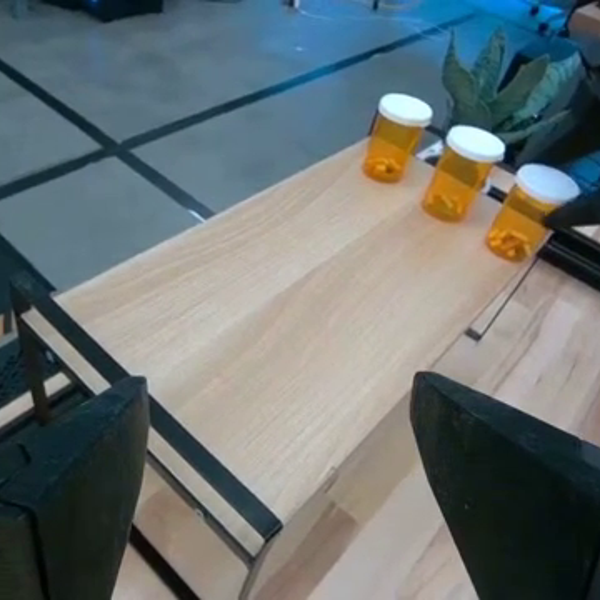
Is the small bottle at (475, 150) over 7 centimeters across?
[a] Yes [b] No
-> [b]
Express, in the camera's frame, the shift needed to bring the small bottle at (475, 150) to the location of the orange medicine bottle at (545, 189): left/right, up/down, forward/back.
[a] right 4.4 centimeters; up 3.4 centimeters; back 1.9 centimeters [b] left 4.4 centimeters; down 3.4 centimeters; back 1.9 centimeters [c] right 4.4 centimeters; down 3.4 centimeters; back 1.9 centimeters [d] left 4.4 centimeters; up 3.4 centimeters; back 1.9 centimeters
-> [c]
